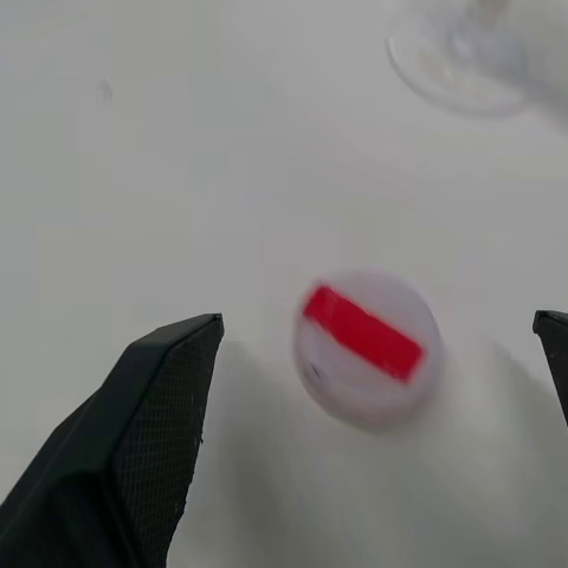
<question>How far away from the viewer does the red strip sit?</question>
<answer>approximately 10.8 centimetres</answer>
